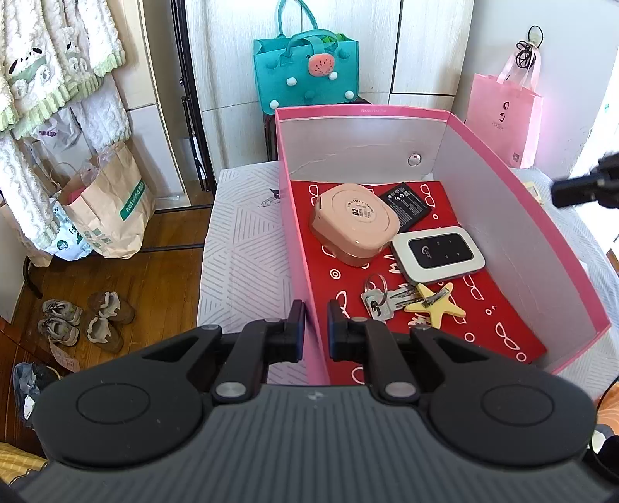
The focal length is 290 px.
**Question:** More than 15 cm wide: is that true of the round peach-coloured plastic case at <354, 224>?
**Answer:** No

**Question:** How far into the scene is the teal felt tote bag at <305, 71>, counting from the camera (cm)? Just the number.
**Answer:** 70.4

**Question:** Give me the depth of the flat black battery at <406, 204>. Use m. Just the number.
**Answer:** 0.310

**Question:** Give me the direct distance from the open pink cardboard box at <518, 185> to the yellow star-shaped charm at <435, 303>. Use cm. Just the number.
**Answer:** 13.3

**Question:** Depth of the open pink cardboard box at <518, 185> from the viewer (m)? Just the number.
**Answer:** 0.212

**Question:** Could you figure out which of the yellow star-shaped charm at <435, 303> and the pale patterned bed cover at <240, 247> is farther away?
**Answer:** pale patterned bed cover

